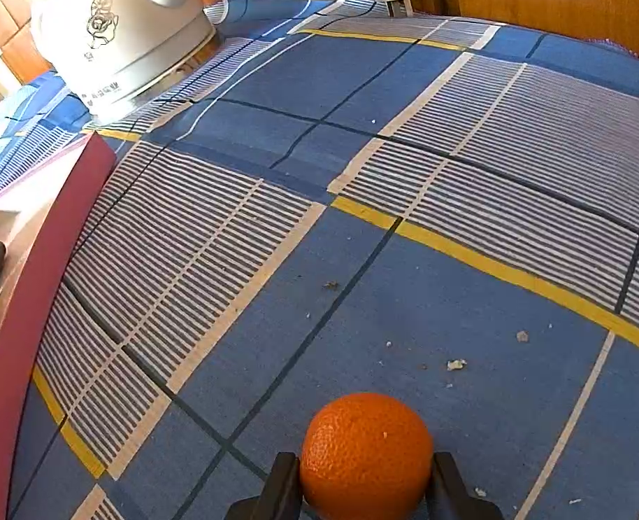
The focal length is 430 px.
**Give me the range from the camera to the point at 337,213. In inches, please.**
7.5 in

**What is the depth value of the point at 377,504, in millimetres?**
92 mm

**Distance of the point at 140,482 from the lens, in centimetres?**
14.0 cm

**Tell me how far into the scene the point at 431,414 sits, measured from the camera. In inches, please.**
5.0 in

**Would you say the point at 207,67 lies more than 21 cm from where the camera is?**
Yes

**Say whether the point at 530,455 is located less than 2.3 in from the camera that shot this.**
No

